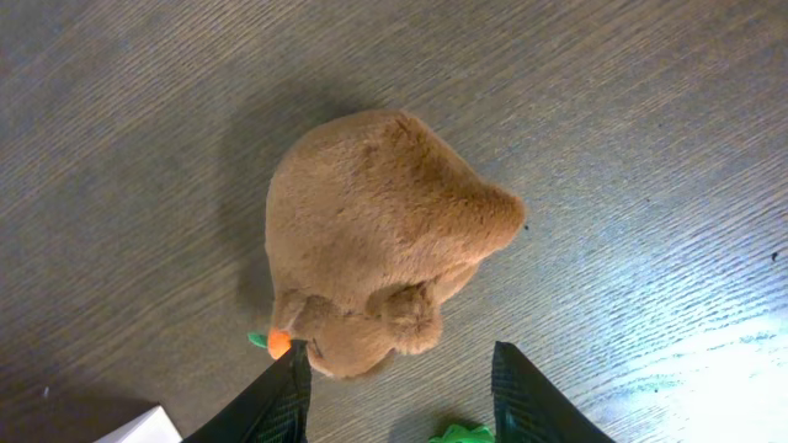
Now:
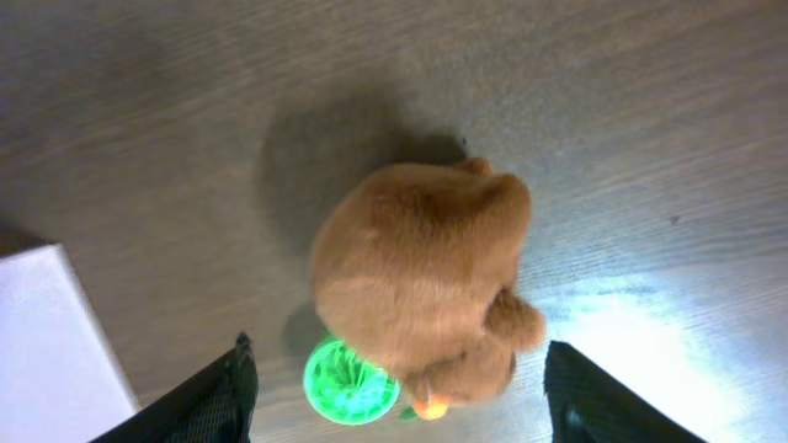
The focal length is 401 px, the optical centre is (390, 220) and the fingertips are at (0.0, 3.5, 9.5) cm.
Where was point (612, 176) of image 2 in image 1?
[690, 228]
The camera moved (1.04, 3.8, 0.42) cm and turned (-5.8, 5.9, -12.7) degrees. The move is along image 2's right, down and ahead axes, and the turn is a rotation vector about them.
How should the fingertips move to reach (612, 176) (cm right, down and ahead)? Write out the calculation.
In image 1: (690, 228)
Lens distortion: small
Without the rotation = (690, 228) rotated by (5.8, -5.9, 12.7) degrees = (625, 245)
Shift in y = 245 - 176 = 69 px
Pixels from centre = 245 - 220 = 25 px
Depth = (focal length · move down - pixels from centre · move ahead) / shift = (401 · 3.8 - 25 · 0.42) / 69 = (1523.8 - 10.5) / 69 = 1513.3 / 69 = 21.9 cm
Right of the camera = (x - centre x) · depth / focal length = (612 - 390) · 21.9 / 401 = 12.1 cm
Down from the camera = (y - centre y) · depth / focal length = (176 - 220) · 21.9 / 401 = -2.4 cm
Offset = (right, down, depth) - fingertips = (12.1, -2.4, 21.9) - (0.0, 3.5, 9.5) = (12.1, -5.9, 12.4) cm
Between the fingers? no
